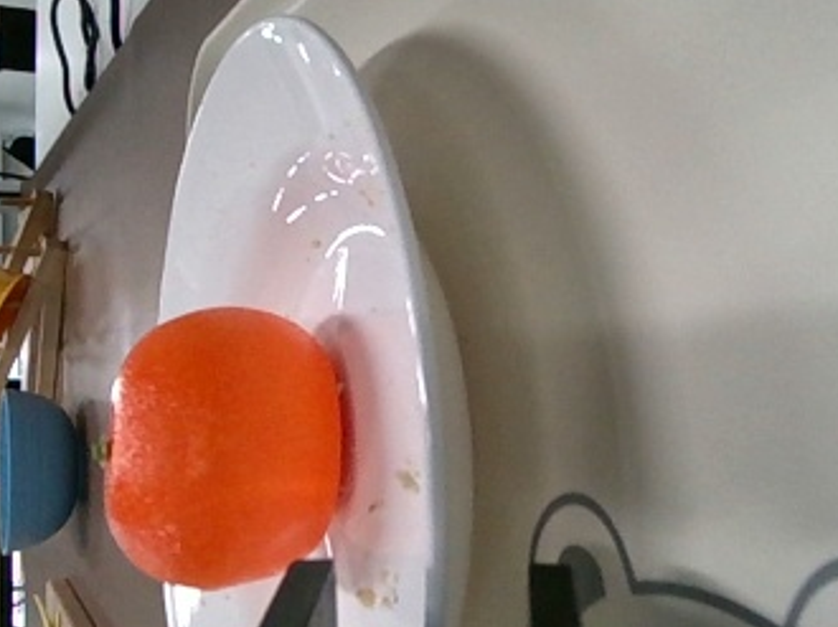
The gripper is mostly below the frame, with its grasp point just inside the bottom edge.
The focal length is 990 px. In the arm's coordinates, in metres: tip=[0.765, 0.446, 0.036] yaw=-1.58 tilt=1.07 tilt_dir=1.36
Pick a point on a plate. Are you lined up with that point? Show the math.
Plate: pixel (290, 222)
Where the gripper would land, going straight down: (446, 620)
Offset right in the picture: about -0.131 m
Offset up in the picture: about 0.081 m
Picture right, in the arm's axes = (cos(yaw), sin(yaw)) = (cos(-1.58), sin(-1.58)) = (-0.009, -1.000)
Picture up, in the arm's axes = (-sin(yaw), cos(yaw)) = (1.000, -0.009)
Move = offset right * picture right + offset up * picture up = -0.131 * (-0.009, -1.000) + 0.081 * (1.000, -0.009) = (0.082, 0.130) m
Target = tip + move = (0.765, 0.446) + (0.082, 0.130) = (0.847, 0.576) m
Length of the move = sqrt(0.082^2 + 0.130^2) = 0.154 m
Lined up (within 0.02 m)? 0.154 >= 0.02, so no
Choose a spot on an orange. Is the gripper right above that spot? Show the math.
Orange: pixel (227, 425)
Where the gripper would land, going straight down: (446, 620)
Offset right in the picture: about -0.089 m
Offset up in the picture: about 0.026 m
Picture right, in the arm's axes = (cos(yaw), sin(yaw)) = (cos(-1.58), sin(-1.58)) = (-0.009, -1.000)
Picture up, in the arm's axes = (-sin(yaw), cos(yaw)) = (1.000, -0.009)
Move = offset right * picture right + offset up * picture up = -0.089 * (-0.009, -1.000) + 0.026 * (1.000, -0.009) = (0.027, 0.089) m
Target = tip + move = (0.765, 0.446) + (0.027, 0.089) = (0.792, 0.535) m
Length of the move = sqrt(0.027^2 + 0.089^2) = 0.093 m
Lined up (within 0.02 m)? 0.093 >= 0.02, so no
